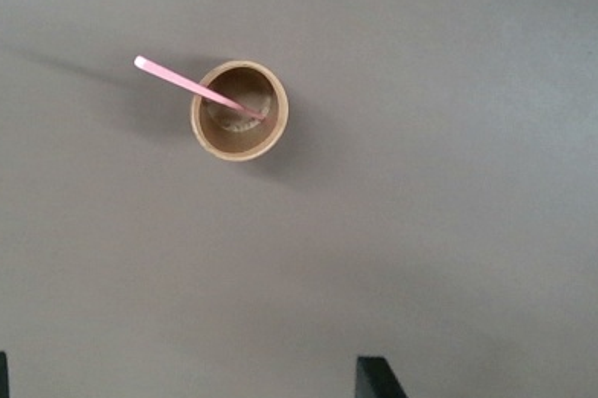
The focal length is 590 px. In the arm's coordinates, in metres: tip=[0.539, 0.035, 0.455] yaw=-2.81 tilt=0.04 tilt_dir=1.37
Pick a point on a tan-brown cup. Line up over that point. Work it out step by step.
Tan-brown cup: at (225, 125)
Spot straight below the gripper: (219, 147)
Offset right in the image ~ 0.005 m
Offset up in the image ~ 0.025 m
Image right, in the arm's axes = (cos(yaw), sin(yaw)) = (cos(-2.81), sin(-2.81)) = (-0.946, -0.326)
Image up, in the arm's axes = (-sin(yaw), cos(yaw)) = (0.326, -0.946)
Move = offset right * image right + offset up * image up = 0.005 * (-0.946, -0.326) + 0.025 * (0.326, -0.946) = (0.003, -0.025) m
Target = tip + move = (0.539, 0.035) + (0.003, -0.025) = (0.542, 0.010) m
Length of the move = sqrt(0.003**2 + (-0.025)**2) = 0.025 m
Already lined up (within 0.02 m)? 0.025 >= 0.02, so no
